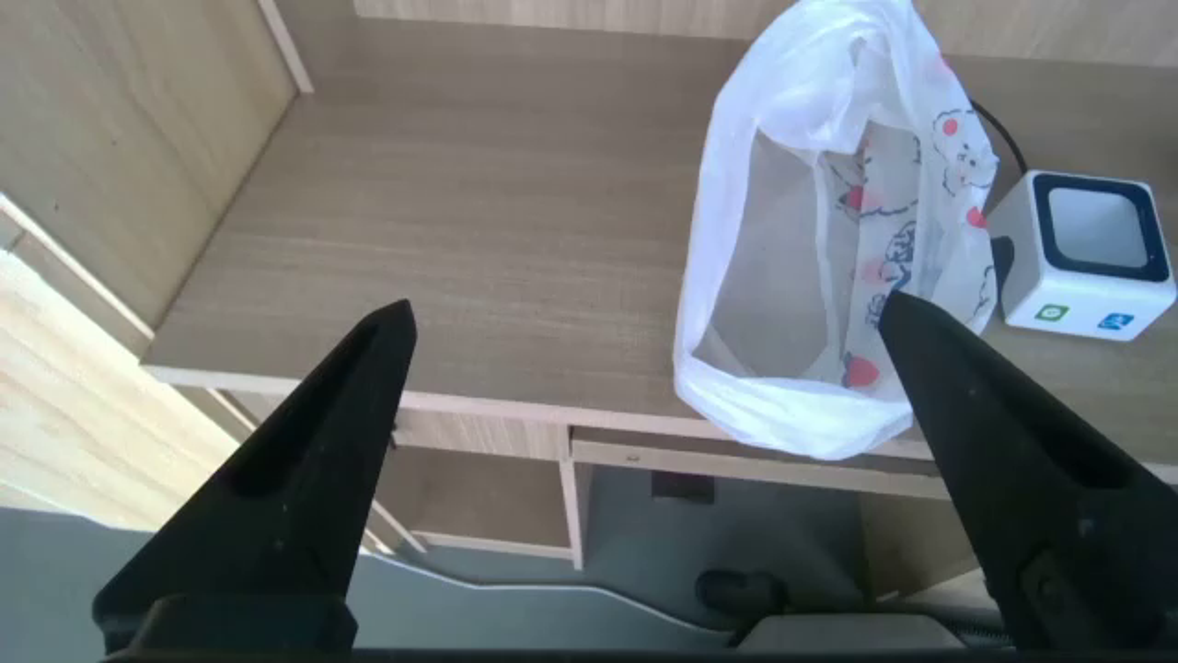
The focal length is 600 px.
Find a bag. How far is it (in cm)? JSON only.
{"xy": [808, 220], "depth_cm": 51.2}
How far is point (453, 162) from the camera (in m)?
0.551
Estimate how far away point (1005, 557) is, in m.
0.088
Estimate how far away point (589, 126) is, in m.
0.583
